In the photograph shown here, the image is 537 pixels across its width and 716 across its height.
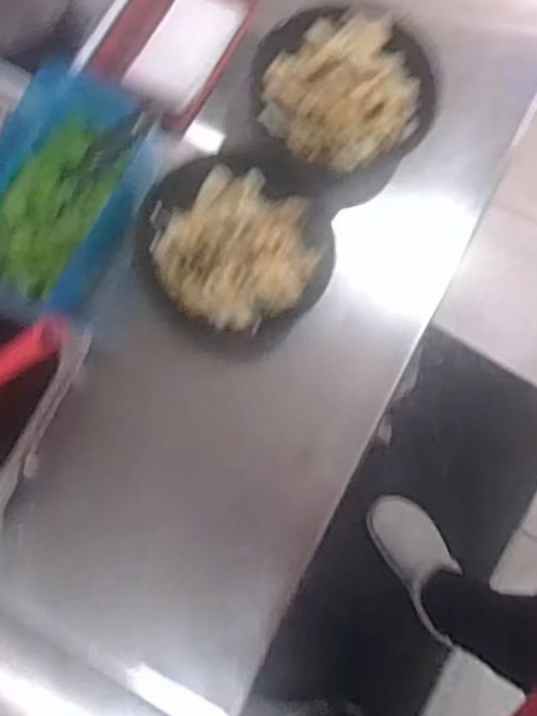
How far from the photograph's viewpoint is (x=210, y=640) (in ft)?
2.20

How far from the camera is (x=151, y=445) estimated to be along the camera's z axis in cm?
69.9

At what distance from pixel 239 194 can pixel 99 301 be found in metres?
0.17

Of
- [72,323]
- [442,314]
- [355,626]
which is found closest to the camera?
[72,323]

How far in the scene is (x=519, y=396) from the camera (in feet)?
4.79

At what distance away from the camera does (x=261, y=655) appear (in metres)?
0.67

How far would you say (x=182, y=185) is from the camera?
65.8cm

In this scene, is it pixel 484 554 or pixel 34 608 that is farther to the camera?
pixel 484 554

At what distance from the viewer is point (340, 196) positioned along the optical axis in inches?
26.30

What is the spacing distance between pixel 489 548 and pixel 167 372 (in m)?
0.94

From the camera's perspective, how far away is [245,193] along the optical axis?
2.191 ft

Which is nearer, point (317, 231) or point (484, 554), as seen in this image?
point (317, 231)

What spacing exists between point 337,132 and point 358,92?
4.5cm

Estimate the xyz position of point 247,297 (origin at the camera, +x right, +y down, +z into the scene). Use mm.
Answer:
(-19, -55, 632)

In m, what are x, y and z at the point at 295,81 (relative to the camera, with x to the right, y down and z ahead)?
(0.027, -0.272, 0.665)

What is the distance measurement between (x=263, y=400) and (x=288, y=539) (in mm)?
130

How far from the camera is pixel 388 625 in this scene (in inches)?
55.56

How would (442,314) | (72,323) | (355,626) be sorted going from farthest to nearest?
(442,314) > (355,626) > (72,323)

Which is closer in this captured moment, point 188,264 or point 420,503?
point 188,264

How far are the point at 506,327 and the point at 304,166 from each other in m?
1.04

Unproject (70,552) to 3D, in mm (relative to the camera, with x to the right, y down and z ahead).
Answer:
(-186, 180, 675)

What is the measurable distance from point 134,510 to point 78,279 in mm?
229

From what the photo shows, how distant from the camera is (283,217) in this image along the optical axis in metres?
0.65
